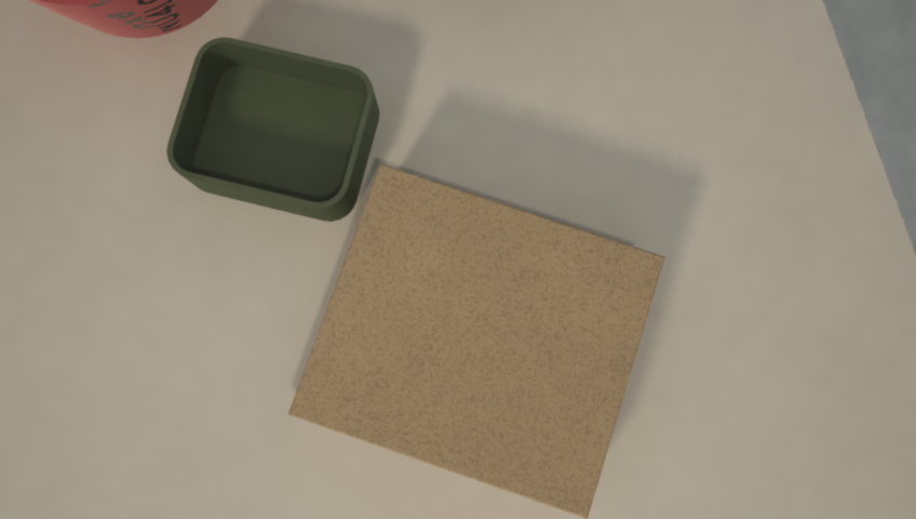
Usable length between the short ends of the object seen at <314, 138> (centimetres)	8
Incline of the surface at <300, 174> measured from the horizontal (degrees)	0
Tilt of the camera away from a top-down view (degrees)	9
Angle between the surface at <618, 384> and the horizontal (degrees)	1
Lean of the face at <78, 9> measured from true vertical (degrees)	8
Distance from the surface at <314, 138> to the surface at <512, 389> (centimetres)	15
